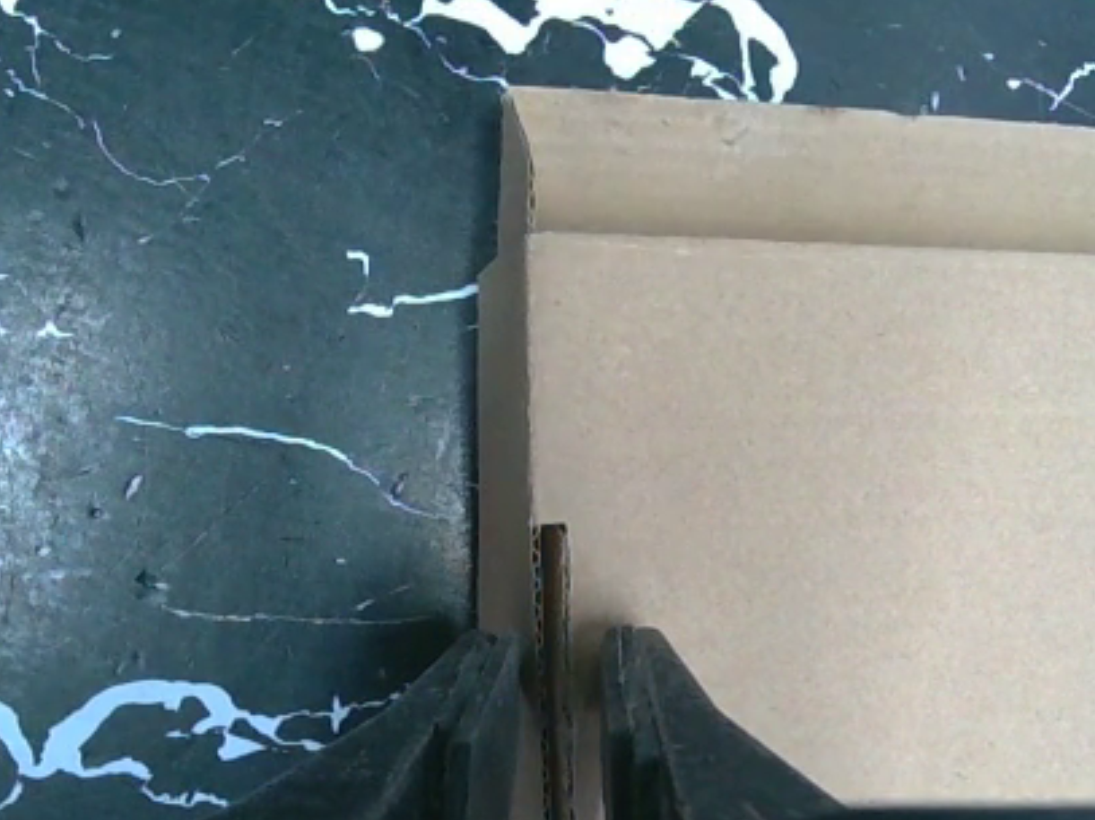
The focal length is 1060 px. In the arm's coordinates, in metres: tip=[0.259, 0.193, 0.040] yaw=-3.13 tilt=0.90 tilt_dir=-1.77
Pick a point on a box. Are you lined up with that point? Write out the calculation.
Box: at (1021, 458)
Spot straight below the gripper: (549, 653)
Offset right in the picture ≈ 0.075 m
Offset up in the picture ≈ 0.029 m
Picture right, in the arm's axes = (cos(yaw), sin(yaw)) = (cos(-3.13), sin(-3.13)) = (-1.000, -0.012)
Picture up, in the arm's axes = (-sin(yaw), cos(yaw)) = (0.012, -1.000)
Move = offset right * picture right + offset up * picture up = 0.075 * (-1.000, -0.012) + 0.029 * (0.012, -1.000) = (-0.075, -0.030) m
New position = tip + move = (0.259, 0.193) + (-0.075, -0.030) = (0.184, 0.163) m
Distance to move = sqrt((-0.075)^2 + (-0.030)^2) = 0.081 m
Lined up (within 0.02 m)? 0.081 >= 0.02, so no
